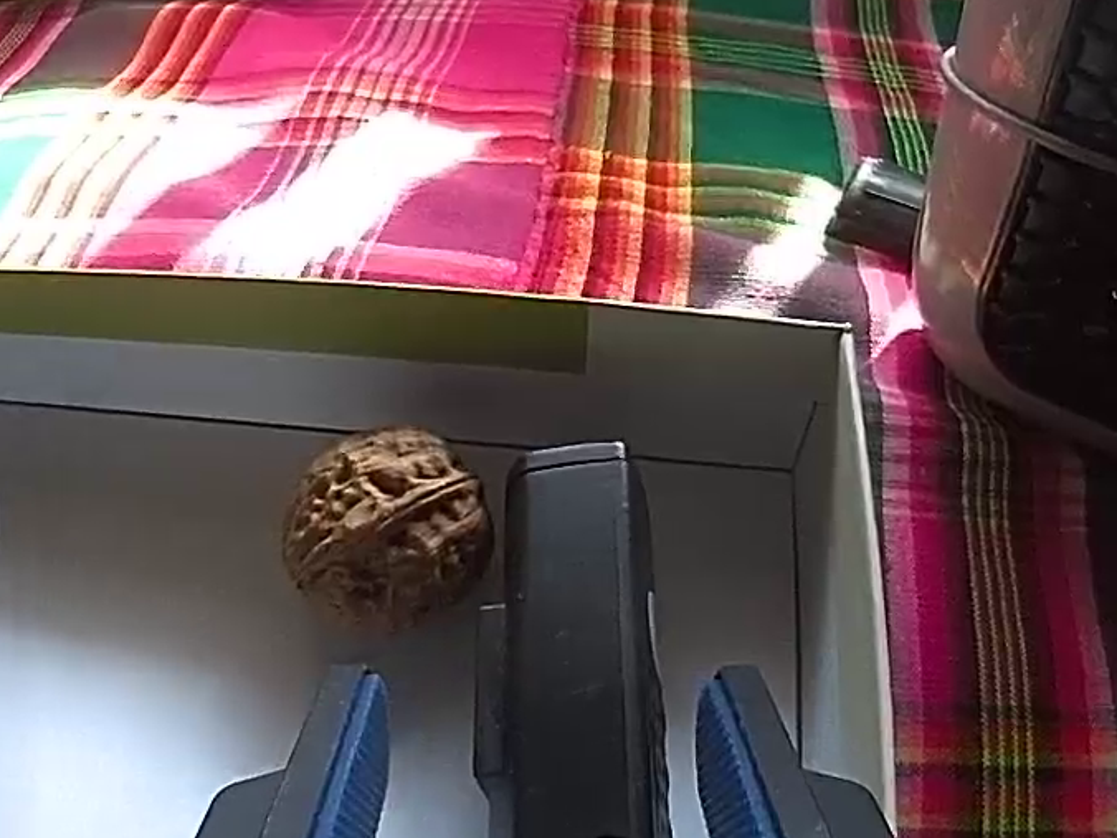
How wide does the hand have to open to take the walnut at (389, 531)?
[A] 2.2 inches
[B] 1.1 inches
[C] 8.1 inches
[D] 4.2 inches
[B]
